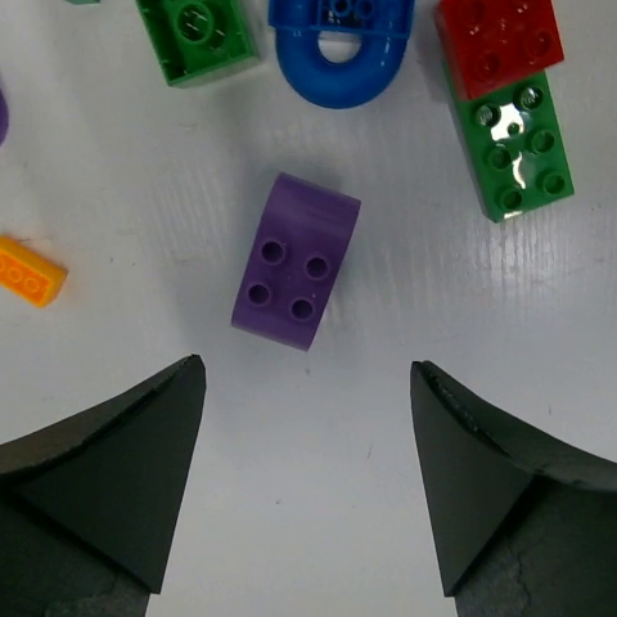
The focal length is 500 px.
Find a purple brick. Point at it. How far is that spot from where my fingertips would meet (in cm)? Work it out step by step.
Where the fingertips would meet: pixel (305, 371), depth ≈ 14.9 cm
Purple brick: pixel (296, 261), depth ≈ 17.6 cm
Forward = object depth - fingertip depth = 17.6 - 14.9 = 2.7 cm
Right of the fingertips ≈ -0.4 cm
Down from the fingertips ≈ -3.5 cm
Straight-line distance = sqrt(forward^2 + right^2 + down^2) = sqrt(2.7^2 + (-0.4)^2 + (-3.5)^2) = 4.4 cm
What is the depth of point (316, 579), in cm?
28.0
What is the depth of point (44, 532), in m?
0.068
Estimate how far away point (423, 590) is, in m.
0.280
